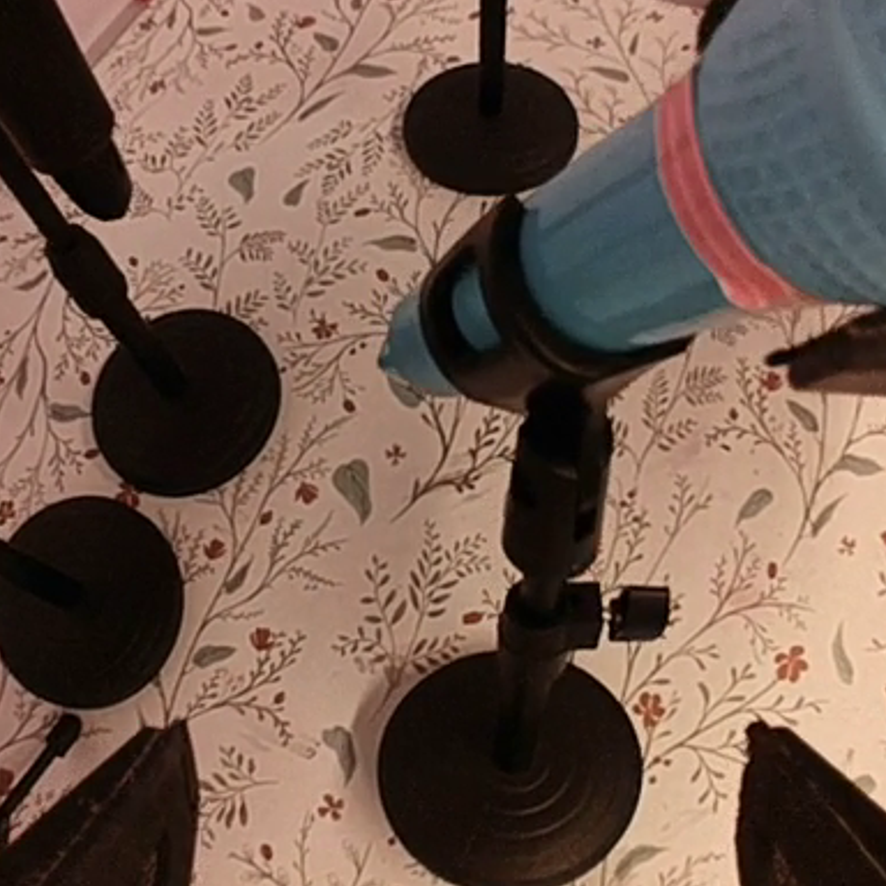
- Looking at this frame, should the TCP go left to align with the low stand at (86, 577)?
- Yep.
- How far should I advance the hand so its fingertips are level with the low stand at (86, 577)? (in centimetres) No need to be exact.
- 22 cm.
